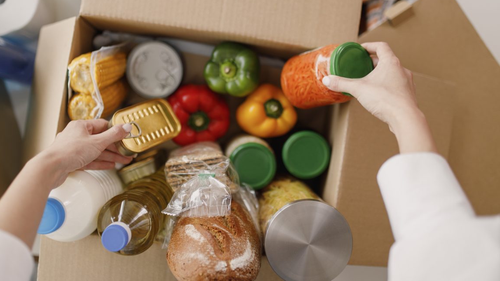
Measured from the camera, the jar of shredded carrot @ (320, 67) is 52.2 centimetres away.
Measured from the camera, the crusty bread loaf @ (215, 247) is 46.9 centimetres away.
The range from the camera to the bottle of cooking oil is 51.0 centimetres.
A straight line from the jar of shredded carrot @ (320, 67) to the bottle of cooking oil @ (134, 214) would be 30.5 centimetres long.
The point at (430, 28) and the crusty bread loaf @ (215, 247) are 47.7 centimetres apart.
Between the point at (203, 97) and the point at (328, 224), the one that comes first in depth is the point at (328, 224).
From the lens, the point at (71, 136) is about 48.3 centimetres away.
